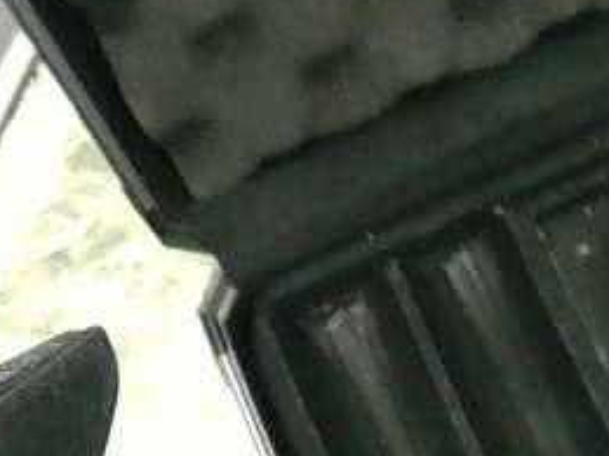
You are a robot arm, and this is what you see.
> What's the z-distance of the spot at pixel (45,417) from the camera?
Roughly 12.9 cm.
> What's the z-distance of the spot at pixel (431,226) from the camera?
Roughly 33.5 cm.
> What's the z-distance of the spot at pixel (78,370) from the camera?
Roughly 14.2 cm.
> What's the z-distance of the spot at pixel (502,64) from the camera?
Roughly 32.6 cm.
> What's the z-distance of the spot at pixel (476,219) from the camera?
Roughly 34.1 cm.
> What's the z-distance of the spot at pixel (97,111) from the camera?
Roughly 29.4 cm.
